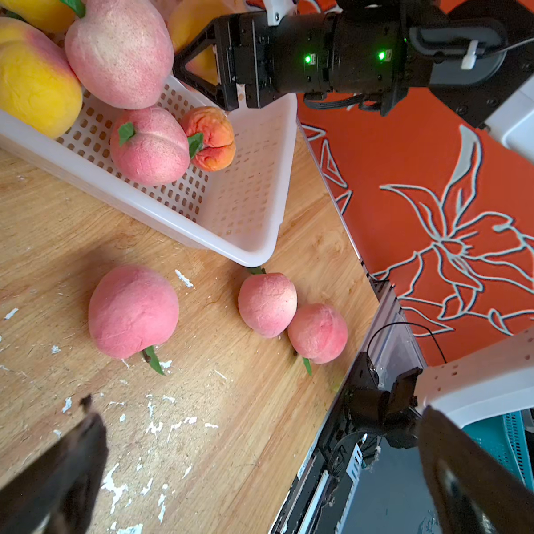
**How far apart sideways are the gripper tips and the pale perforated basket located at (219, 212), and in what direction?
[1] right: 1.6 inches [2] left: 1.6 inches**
2

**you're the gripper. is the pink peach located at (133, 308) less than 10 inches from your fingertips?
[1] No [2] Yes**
2

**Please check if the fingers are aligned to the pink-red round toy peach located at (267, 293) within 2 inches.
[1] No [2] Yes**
1

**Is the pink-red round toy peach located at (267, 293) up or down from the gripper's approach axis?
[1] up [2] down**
2

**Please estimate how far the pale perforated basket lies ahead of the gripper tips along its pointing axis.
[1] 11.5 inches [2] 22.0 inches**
1

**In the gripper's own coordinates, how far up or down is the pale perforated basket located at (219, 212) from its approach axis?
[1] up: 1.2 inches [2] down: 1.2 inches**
2

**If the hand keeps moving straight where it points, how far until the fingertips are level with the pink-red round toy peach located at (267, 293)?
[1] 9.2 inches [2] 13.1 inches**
1

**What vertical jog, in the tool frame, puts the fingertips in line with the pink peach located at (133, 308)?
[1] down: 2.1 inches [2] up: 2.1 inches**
1

